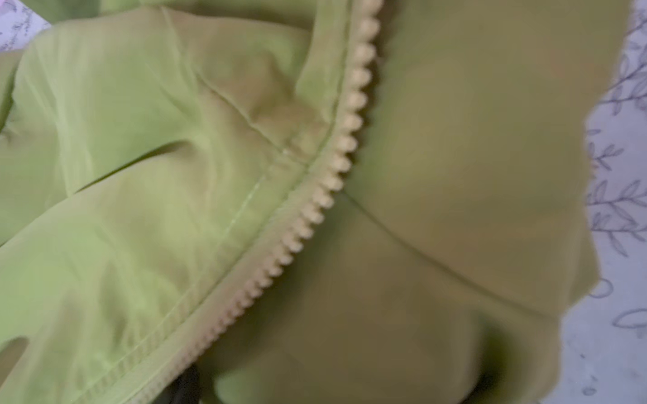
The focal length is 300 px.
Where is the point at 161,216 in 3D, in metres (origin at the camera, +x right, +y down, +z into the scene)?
(-0.047, 0.004, 0.085)

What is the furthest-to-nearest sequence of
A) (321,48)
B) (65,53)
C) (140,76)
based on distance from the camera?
(65,53) → (140,76) → (321,48)

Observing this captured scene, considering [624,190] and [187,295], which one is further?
[624,190]

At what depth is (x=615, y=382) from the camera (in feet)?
0.312

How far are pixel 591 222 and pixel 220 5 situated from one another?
5.02 inches

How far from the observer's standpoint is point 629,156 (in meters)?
0.102

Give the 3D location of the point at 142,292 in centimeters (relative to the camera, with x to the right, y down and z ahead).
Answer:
(-5.3, 2.5, 8.3)

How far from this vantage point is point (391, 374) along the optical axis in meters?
0.069

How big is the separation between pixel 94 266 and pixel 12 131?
12.1 cm

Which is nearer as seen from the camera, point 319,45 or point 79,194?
point 319,45

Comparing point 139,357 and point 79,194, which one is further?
point 79,194

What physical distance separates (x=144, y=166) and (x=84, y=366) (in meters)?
0.061

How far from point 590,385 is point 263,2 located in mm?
140

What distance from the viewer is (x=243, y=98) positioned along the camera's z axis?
0.230ft

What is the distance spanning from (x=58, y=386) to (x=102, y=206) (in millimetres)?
56

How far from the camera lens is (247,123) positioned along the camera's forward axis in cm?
7.0

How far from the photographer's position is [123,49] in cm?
9.1

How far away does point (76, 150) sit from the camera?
0.357 ft

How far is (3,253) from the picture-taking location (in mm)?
121

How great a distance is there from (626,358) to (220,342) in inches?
4.59

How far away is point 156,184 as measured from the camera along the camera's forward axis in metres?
0.087

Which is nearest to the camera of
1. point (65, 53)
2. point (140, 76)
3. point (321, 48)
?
point (321, 48)

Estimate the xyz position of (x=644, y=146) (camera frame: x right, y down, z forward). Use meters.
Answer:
(0.096, -0.015, 0.101)
